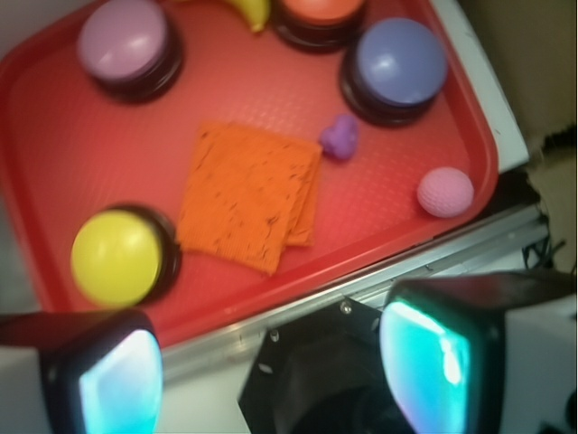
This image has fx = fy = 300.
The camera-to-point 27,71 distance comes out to 0.250 metres.
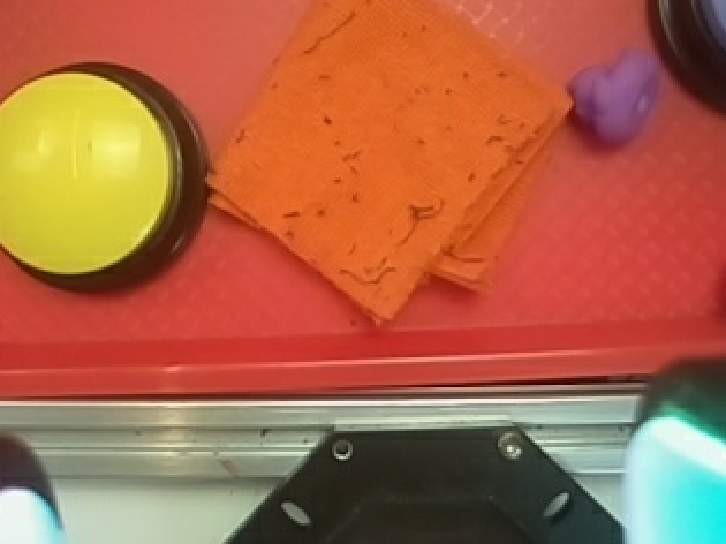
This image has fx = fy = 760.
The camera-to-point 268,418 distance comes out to 0.283 metres.
